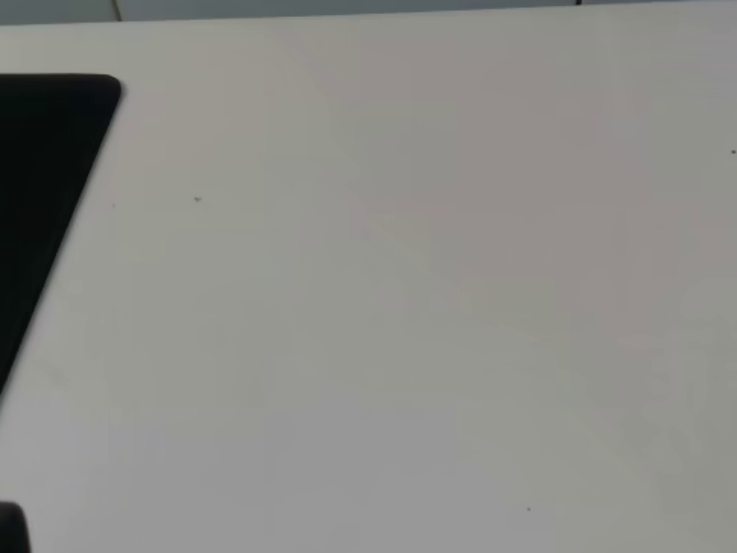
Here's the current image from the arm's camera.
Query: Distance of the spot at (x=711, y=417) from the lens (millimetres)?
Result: 428mm.
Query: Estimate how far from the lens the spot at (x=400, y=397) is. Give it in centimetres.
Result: 44.0cm.
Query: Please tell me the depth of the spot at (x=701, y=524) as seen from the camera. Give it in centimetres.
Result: 39.3cm.
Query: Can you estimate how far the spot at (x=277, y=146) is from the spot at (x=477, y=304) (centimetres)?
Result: 16.7cm.
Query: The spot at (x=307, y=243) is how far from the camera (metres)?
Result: 0.507m.
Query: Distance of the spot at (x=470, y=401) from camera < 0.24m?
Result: No.
